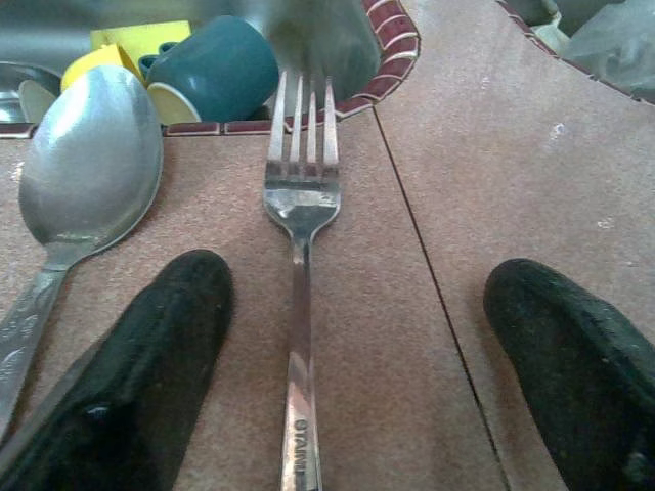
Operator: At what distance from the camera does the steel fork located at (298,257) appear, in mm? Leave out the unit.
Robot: 113
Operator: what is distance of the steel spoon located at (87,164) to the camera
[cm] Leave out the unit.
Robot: 11
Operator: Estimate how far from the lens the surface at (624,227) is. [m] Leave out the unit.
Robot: 0.14
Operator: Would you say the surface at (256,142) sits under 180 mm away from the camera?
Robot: Yes
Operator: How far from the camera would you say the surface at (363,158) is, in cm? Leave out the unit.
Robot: 14
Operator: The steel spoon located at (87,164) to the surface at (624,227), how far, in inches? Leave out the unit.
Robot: 6
